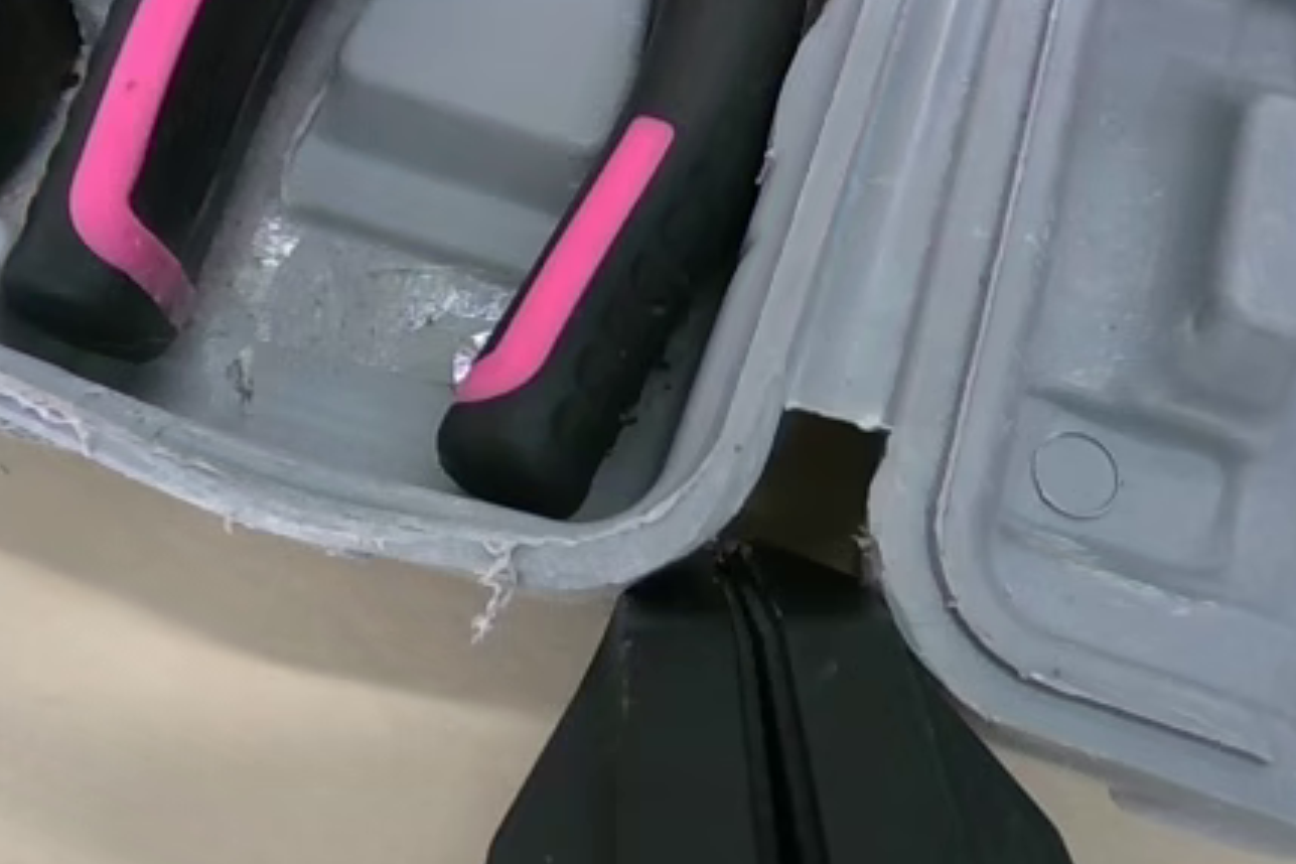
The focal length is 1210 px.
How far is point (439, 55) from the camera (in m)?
0.11
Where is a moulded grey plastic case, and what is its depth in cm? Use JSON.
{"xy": [1179, 216], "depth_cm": 11.1}
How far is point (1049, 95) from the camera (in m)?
0.10
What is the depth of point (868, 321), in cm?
8.8
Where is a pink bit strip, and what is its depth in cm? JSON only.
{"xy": [551, 303], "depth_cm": 9.3}
